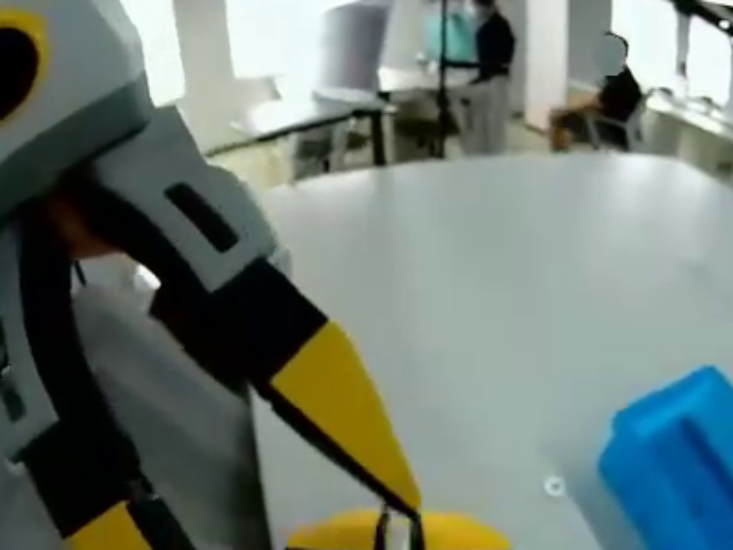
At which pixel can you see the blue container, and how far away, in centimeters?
(709, 497), 16.6 centimeters

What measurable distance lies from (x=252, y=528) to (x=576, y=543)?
0.21 meters

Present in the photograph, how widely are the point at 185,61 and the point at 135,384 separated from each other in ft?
14.14

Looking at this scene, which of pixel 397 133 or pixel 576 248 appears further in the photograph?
pixel 397 133

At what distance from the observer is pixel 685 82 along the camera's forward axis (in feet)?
11.31

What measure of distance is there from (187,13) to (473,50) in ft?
10.82

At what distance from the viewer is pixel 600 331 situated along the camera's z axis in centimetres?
33.0

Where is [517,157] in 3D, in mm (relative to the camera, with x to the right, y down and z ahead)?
(320, -260, 776)

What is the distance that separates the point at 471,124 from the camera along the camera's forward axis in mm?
2192

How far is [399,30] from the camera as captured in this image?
3.54 m

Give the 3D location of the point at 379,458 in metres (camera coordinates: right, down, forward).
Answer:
(0.002, 0.041, 0.080)

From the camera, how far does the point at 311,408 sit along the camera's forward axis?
7.8cm

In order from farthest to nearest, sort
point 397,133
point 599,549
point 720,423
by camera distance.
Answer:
point 397,133 → point 720,423 → point 599,549

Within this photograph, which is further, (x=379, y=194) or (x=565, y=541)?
(x=379, y=194)

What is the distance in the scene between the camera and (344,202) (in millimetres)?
620

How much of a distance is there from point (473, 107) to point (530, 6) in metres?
2.18

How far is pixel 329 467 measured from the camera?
0.25 metres

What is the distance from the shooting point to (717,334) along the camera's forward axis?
0.30 m
